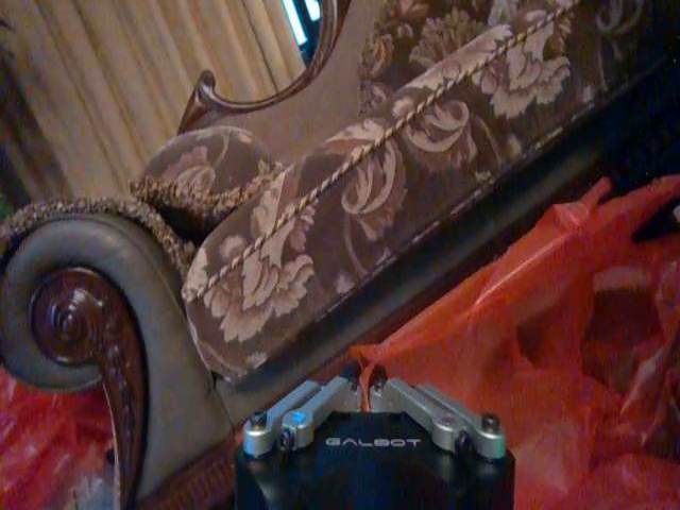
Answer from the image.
* **depth gap pixel (x=190, y=57) vs the sofa at (x=352, y=181):** 1.3 m
* **range to pixel (x=240, y=70):** 2.0 m
* **pixel (x=112, y=377) camera range:** 0.7 m
* **farther object (pixel (x=559, y=177) | pixel (x=105, y=21)):** pixel (x=105, y=21)
* **pixel (x=519, y=214) z-depth:** 0.8 m
